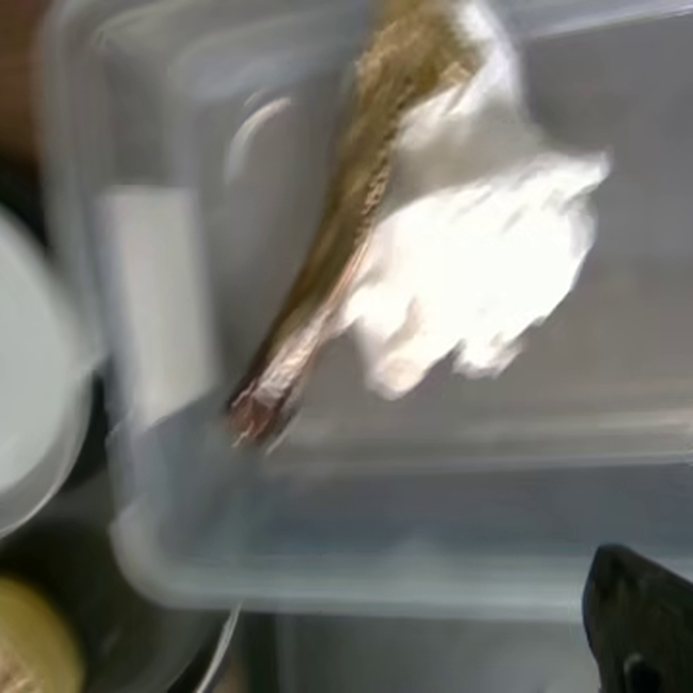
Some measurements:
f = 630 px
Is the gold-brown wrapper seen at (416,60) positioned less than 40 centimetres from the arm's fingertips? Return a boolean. true
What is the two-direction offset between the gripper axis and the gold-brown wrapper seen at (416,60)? right: 4.2 centimetres; up: 7.1 centimetres
